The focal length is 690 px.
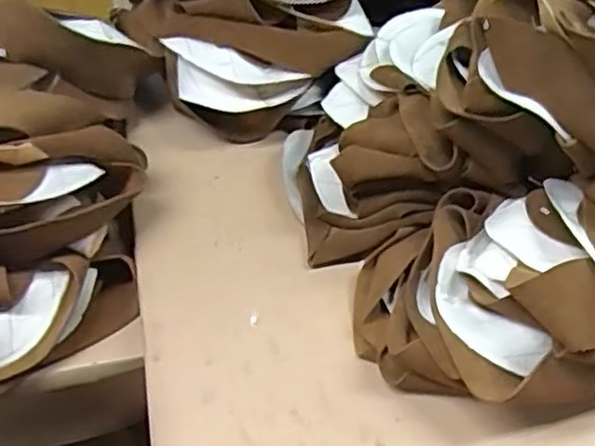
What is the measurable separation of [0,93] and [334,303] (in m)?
0.32

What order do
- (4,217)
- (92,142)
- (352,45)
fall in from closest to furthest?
(4,217)
(92,142)
(352,45)

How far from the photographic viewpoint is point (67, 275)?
22.99 inches

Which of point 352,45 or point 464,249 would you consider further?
point 352,45

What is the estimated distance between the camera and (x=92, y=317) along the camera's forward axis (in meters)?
0.60

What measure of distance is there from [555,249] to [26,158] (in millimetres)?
423

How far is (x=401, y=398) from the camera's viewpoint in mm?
522

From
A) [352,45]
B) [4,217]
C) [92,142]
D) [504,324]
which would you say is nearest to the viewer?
[504,324]

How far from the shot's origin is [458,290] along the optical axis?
1.758ft

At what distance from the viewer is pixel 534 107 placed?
1.654ft

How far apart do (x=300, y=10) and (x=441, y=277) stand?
30.9 cm

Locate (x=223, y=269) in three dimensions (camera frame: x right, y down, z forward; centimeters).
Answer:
(-6.2, 4.3, 60.9)

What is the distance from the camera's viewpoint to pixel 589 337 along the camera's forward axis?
448 millimetres

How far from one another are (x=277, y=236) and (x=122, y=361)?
168 millimetres

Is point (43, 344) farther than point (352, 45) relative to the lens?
No

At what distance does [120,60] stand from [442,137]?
0.993 ft

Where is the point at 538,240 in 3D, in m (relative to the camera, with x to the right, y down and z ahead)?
(0.189, 0.015, 0.525)

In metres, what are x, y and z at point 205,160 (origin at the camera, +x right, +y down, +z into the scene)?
(-0.086, -0.057, 0.693)

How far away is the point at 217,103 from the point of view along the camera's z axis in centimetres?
67.4

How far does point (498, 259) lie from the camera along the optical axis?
20.32 inches

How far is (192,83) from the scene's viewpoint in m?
0.68

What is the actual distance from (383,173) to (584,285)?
199 mm

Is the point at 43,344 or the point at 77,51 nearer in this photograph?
the point at 43,344
